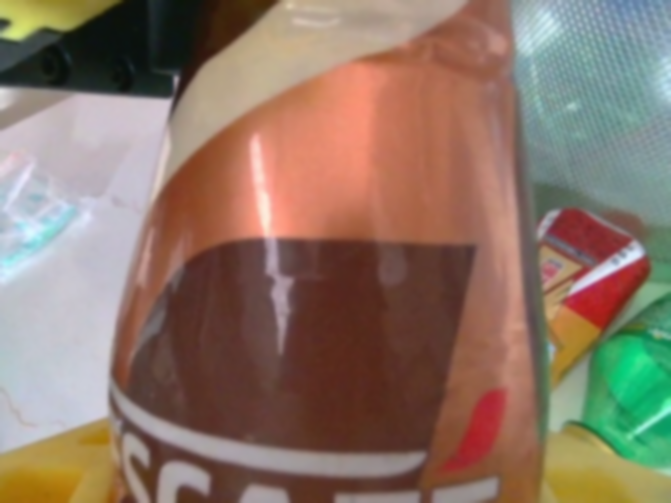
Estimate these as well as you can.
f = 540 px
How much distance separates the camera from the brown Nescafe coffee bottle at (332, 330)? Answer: approximately 4.9cm
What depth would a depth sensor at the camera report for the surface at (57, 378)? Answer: approximately 30.9cm
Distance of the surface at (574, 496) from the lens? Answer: approximately 7.3cm
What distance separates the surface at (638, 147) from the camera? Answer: approximately 25.8cm
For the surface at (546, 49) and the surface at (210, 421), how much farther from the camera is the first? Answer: approximately 20.8cm
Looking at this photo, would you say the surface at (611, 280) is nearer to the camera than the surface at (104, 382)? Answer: yes
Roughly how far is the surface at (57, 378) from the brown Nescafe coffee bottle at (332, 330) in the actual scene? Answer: approximately 31.6cm
